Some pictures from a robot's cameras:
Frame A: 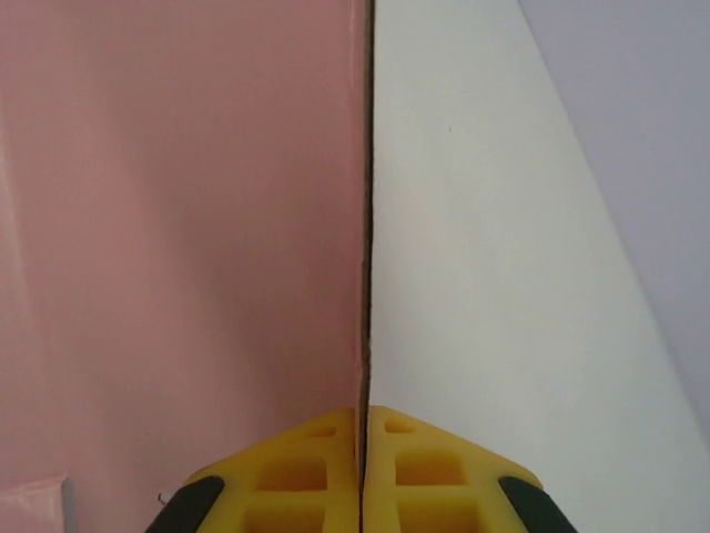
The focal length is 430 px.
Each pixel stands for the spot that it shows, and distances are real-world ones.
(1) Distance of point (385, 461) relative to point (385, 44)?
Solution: Approx. 312 mm.
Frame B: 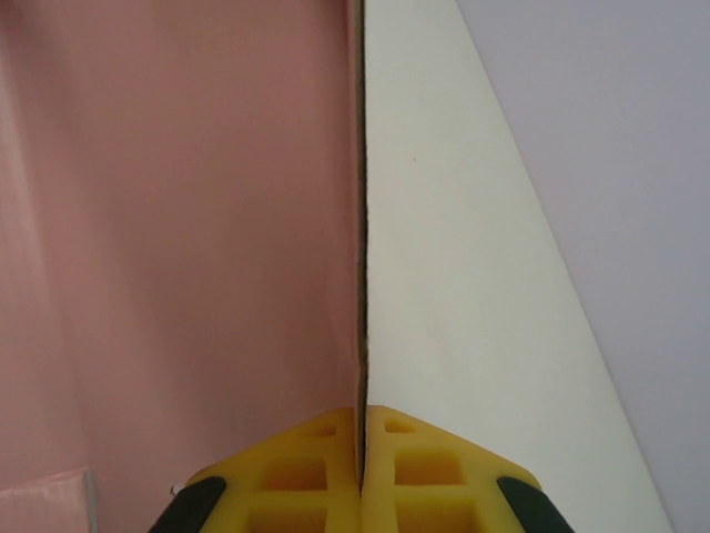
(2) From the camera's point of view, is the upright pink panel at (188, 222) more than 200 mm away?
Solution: No.
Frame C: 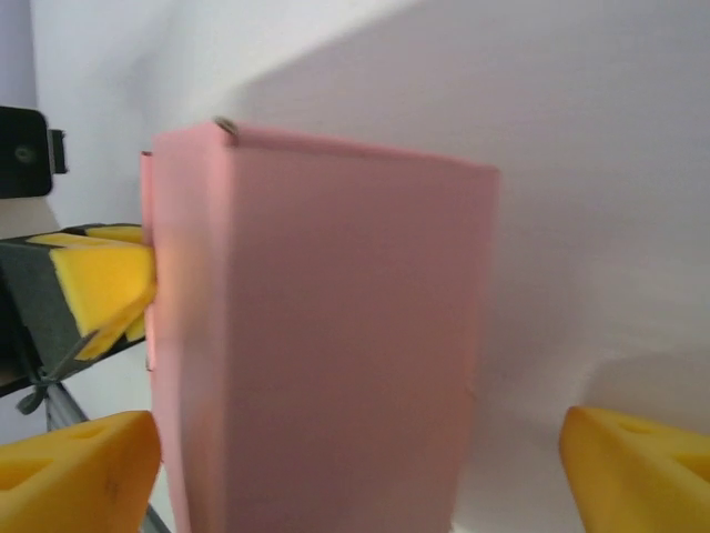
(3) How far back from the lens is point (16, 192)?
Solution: Approx. 185 mm.
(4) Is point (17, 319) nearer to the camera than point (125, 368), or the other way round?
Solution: Point (17, 319).
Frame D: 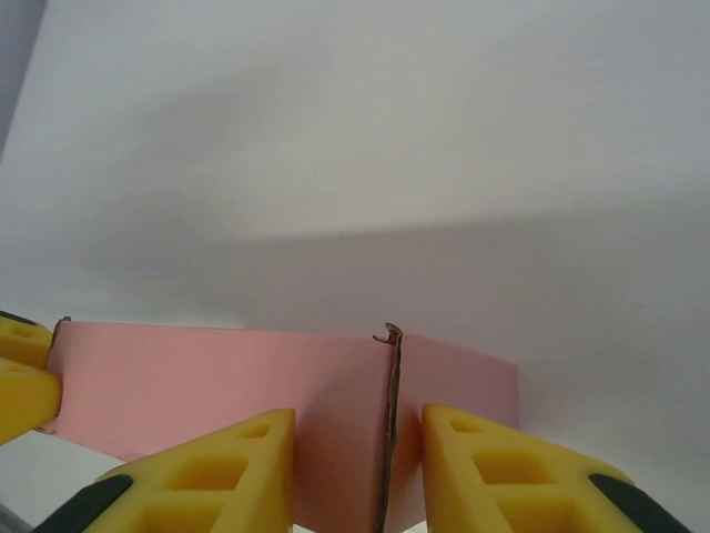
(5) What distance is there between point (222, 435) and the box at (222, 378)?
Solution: Approx. 35 mm.
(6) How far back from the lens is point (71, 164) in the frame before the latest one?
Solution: Approx. 434 mm.
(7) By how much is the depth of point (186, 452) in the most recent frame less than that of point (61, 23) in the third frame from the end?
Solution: 53 mm.
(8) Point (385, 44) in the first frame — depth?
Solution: Approx. 314 mm.
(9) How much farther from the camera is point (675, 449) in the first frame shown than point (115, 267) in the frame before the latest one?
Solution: 277 mm.
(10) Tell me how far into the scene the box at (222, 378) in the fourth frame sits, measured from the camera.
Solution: Approx. 112 mm.
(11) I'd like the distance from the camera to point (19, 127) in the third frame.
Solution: Approx. 183 mm.
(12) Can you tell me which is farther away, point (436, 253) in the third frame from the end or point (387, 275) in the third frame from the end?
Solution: Point (436, 253) in the third frame from the end.
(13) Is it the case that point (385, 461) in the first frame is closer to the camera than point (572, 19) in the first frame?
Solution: Yes.
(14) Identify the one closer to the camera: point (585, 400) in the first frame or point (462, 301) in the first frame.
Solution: Point (462, 301) in the first frame.
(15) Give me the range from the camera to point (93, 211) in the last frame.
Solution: Approx. 384 mm.
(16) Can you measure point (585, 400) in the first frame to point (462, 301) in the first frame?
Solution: Approx. 160 mm.
